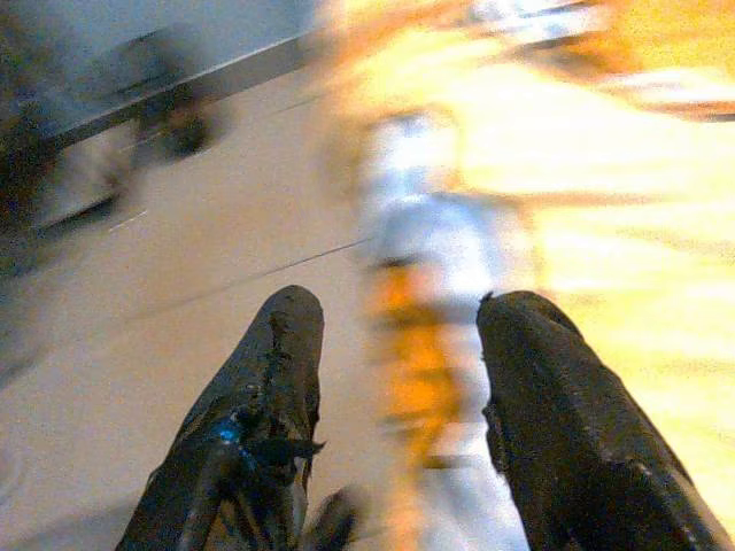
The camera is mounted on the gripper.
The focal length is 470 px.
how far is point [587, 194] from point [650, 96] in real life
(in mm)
62 mm

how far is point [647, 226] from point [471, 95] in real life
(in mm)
123 mm

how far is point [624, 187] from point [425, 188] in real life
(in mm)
97 mm

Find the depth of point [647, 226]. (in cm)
18.6 cm

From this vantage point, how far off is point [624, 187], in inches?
7.8 in

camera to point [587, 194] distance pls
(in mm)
202 mm

